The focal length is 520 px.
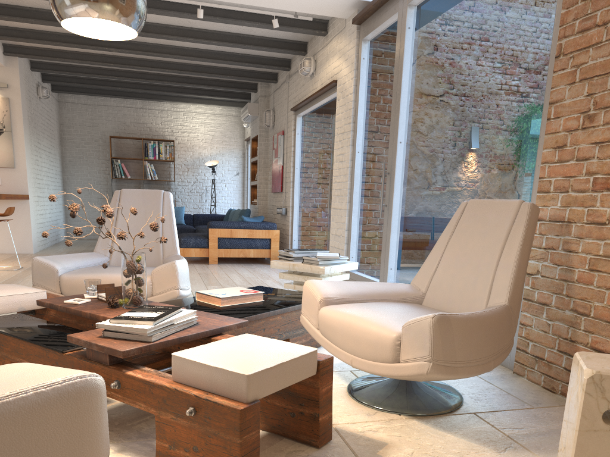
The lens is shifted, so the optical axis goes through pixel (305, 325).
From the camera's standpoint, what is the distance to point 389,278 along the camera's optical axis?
480cm

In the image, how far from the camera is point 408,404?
243cm

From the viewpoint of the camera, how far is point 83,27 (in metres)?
1.90

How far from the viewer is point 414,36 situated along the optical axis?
4.31m

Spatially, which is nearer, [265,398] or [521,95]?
[265,398]

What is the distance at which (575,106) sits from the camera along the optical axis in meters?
2.55

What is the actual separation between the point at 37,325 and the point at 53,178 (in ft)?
29.1

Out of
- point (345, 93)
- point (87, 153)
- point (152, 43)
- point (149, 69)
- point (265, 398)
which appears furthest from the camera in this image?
point (87, 153)

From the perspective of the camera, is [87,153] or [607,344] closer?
[607,344]

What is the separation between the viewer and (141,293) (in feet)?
8.41

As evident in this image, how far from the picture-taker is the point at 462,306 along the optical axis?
2.68 m

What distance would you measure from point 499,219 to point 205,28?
5514mm

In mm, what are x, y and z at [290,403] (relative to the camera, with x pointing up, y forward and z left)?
(-309, 2054, 58)

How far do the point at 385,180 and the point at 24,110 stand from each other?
621cm

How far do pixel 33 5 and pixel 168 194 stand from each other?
3.82 meters

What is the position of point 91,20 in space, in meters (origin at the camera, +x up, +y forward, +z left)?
(1.13, 1.92, 0.79)

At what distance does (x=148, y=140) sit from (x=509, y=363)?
10.4 m

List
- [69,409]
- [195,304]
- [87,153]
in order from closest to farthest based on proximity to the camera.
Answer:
[69,409]
[195,304]
[87,153]

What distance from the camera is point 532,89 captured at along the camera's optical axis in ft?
9.78

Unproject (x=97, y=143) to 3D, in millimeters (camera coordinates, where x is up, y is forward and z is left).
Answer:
(3923, 11177, 4455)

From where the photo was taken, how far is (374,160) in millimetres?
5143

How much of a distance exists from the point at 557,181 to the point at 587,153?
0.71 feet

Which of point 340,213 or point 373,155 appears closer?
point 373,155
